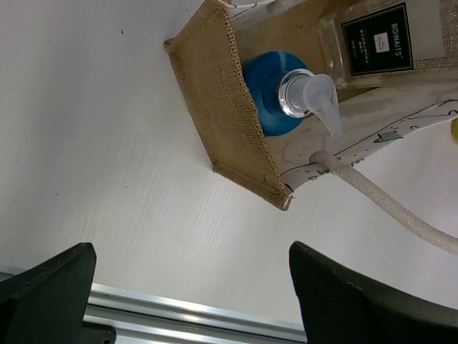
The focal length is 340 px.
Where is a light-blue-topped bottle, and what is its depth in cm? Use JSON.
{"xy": [287, 90], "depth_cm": 19.8}
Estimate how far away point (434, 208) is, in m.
0.460
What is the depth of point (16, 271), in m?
0.361
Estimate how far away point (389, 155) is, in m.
0.420
